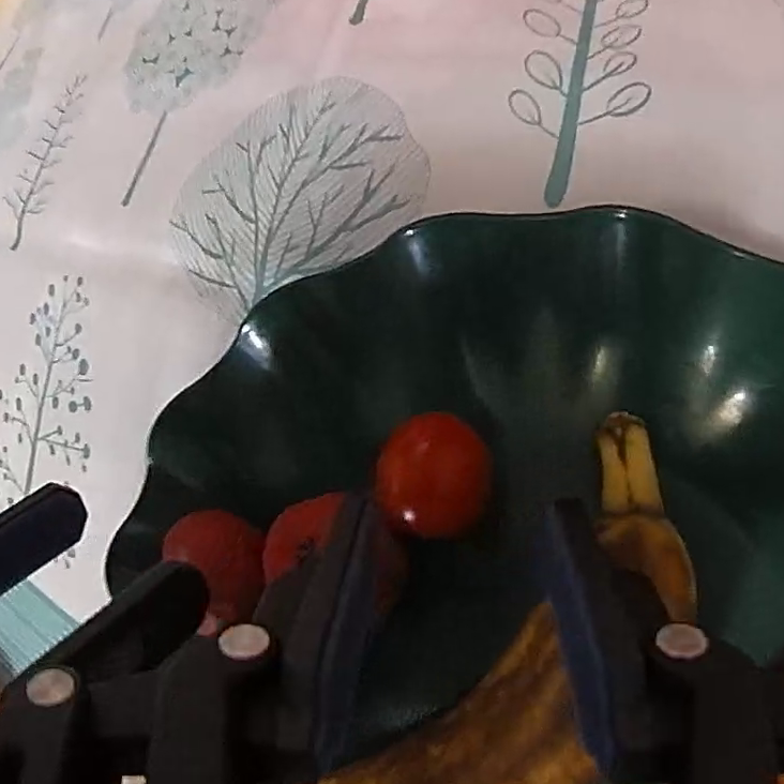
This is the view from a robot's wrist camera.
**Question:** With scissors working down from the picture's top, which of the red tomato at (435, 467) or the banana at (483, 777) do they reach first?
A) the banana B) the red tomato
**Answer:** B

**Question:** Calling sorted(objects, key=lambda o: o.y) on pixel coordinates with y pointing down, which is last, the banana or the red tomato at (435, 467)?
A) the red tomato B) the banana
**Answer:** B

